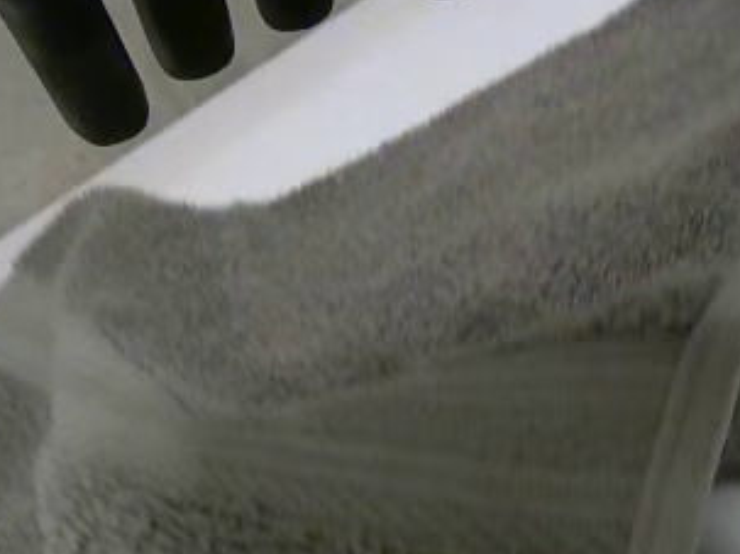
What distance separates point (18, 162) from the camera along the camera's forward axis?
0.687 m

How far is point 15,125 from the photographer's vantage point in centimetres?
68.2

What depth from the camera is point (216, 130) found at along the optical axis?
2.086ft

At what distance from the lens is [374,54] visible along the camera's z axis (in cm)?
58.2

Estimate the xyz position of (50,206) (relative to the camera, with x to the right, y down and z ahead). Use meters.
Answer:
(-0.222, -0.049, 0.696)

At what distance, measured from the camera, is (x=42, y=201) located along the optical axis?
0.697 meters

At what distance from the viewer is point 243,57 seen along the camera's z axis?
74.0 centimetres

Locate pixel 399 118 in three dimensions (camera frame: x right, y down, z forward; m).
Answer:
(0.015, -0.075, 0.457)

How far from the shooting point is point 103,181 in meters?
0.678

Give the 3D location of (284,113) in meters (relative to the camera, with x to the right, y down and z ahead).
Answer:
(-0.049, -0.096, 0.577)

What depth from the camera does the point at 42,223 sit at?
67.6 cm

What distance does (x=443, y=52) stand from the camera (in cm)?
51.2
